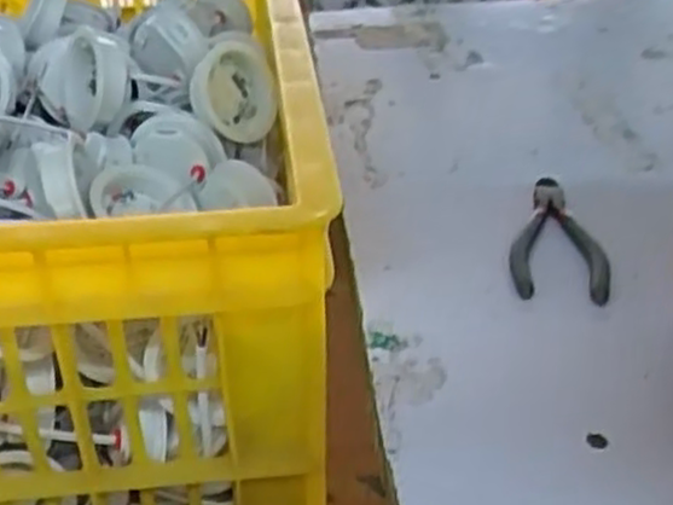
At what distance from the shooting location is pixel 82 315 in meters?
0.446

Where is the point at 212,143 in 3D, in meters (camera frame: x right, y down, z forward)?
(-0.090, -0.079, 0.647)

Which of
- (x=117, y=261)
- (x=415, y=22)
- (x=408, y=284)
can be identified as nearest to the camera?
(x=117, y=261)

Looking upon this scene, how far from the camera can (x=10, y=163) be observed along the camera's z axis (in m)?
0.674

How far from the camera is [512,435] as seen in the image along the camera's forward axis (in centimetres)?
39.3

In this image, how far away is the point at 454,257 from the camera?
50.7cm

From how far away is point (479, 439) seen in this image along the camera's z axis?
39.1 cm

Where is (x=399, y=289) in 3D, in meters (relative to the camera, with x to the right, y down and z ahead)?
(0.034, 0.020, 0.489)

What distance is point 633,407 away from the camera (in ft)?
1.338

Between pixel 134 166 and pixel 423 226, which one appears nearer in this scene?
pixel 423 226

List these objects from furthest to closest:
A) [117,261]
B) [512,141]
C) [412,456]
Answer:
[512,141]
[117,261]
[412,456]

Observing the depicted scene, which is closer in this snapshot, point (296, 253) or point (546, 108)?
point (296, 253)

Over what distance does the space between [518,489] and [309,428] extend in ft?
0.554

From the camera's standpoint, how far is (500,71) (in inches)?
29.25

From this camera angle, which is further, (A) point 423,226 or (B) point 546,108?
(B) point 546,108

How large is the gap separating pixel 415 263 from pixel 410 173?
0.367ft

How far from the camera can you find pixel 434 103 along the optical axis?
69.3 cm

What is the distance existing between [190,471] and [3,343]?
0.437 ft

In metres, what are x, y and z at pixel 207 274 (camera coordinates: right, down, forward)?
(-0.065, 0.011, 0.455)

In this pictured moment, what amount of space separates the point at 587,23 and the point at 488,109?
0.225 m

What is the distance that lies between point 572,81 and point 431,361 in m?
0.357

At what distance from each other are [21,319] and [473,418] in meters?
0.224

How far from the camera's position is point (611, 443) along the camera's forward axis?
1.274 ft
